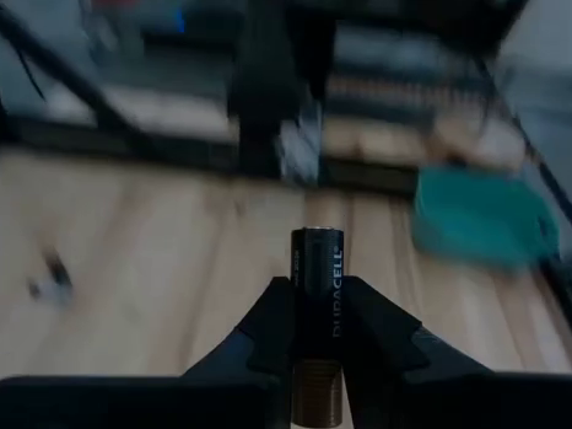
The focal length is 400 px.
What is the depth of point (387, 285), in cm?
44.0
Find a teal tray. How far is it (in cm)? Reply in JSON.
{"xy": [485, 215], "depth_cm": 51.9}
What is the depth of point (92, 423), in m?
0.037
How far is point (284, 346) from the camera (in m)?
0.069
